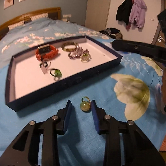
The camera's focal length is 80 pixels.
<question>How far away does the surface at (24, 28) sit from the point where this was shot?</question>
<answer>93.8 centimeters.</answer>
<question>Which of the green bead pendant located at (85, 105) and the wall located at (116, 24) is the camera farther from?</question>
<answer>The wall.</answer>
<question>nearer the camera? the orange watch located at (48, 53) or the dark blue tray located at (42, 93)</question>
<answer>The dark blue tray.</answer>
